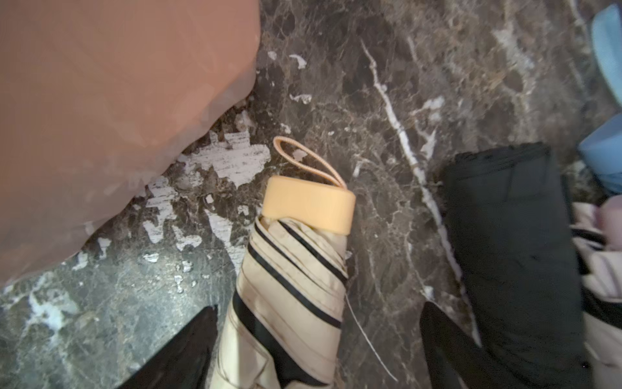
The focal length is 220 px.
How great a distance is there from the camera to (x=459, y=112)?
0.526ft

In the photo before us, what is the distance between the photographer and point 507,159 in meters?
0.122

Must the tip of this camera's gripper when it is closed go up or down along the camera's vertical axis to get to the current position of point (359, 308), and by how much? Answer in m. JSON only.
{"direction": "down", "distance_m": 0.021}

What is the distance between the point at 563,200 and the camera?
0.126m

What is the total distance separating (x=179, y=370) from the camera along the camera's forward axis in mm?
74

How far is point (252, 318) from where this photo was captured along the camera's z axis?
0.107 m

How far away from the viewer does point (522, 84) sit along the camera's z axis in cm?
16.5

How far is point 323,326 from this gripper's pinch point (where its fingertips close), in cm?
1.5

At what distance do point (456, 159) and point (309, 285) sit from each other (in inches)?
5.11

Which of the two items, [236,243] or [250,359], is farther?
[236,243]

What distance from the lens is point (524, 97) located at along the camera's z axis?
6.50 inches

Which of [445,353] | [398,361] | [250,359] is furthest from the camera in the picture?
[398,361]

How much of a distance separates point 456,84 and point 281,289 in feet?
0.590

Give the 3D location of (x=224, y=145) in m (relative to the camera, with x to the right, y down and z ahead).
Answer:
(-0.056, -0.031, 0.146)

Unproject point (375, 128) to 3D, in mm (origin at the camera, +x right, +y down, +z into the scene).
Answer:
(48, -44, 155)

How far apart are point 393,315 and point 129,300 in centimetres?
17.3

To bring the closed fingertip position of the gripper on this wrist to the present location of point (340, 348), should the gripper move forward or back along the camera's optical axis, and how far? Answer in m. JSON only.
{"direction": "forward", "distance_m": 0.052}

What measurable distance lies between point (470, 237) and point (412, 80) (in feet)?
0.354

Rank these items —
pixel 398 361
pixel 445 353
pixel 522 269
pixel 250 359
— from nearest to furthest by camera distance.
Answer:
1. pixel 445 353
2. pixel 250 359
3. pixel 522 269
4. pixel 398 361

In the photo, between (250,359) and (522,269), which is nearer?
(250,359)

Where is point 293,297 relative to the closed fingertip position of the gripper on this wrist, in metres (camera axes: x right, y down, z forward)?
(-0.012, -0.004, 0.012)

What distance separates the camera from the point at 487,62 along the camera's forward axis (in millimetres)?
164

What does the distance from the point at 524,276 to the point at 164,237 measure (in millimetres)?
220

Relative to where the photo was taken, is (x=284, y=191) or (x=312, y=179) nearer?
(x=284, y=191)

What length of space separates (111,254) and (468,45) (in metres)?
0.284

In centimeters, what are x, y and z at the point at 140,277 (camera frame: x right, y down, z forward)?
(-10.8, 4.9, 13.9)

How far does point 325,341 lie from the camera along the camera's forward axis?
0.350ft
